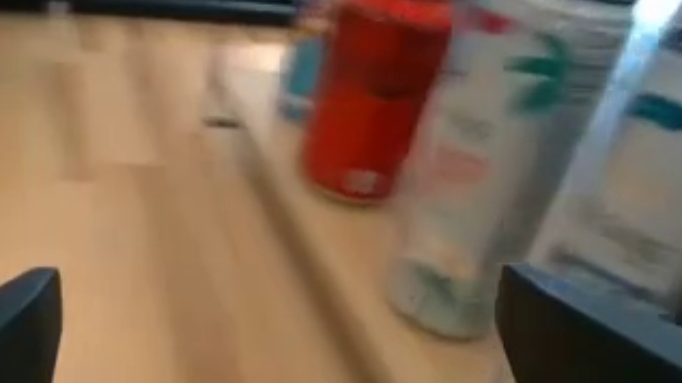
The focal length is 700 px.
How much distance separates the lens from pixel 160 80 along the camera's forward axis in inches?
23.27

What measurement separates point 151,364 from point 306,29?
236 millimetres

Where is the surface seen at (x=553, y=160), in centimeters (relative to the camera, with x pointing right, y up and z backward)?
(7.8, 1.2, -27.9)

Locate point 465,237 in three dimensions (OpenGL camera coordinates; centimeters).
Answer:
(4.8, -1.8, -29.3)

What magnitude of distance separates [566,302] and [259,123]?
0.38 metres

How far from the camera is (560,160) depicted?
28.0cm

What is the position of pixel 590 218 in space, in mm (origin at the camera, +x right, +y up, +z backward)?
(76, -8, -234)

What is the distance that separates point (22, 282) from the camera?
0.301ft

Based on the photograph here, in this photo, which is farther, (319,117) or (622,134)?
(319,117)

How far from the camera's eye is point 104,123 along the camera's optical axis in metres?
0.50

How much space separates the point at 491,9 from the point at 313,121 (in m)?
0.15

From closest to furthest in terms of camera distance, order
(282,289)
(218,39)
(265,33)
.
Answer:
1. (282,289)
2. (218,39)
3. (265,33)

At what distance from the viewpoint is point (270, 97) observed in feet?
1.64

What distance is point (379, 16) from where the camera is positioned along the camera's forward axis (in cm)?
34.5

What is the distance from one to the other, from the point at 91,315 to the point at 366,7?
20.6 centimetres

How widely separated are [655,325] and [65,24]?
66.8 centimetres

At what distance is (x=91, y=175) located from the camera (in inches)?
17.29

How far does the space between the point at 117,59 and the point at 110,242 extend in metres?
0.28

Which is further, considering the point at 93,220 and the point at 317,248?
the point at 93,220

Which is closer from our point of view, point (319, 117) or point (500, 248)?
point (500, 248)

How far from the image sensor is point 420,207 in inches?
11.98

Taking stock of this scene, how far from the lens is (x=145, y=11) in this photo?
2.382ft

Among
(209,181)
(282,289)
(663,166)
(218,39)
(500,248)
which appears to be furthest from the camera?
(218,39)
